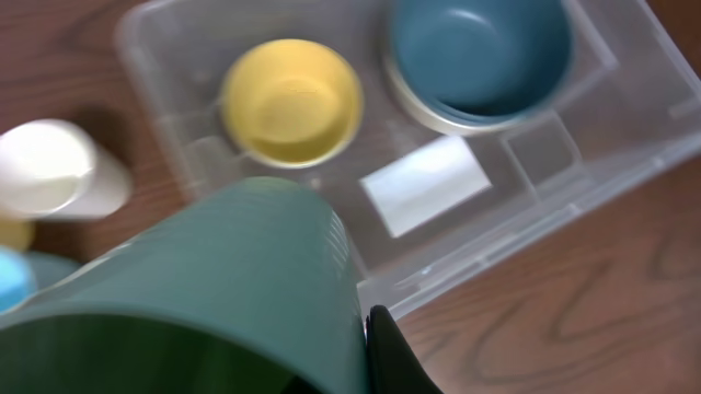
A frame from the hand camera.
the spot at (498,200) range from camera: 0.389 metres
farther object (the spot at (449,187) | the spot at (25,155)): The spot at (449,187)
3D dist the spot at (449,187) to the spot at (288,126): 0.183 metres
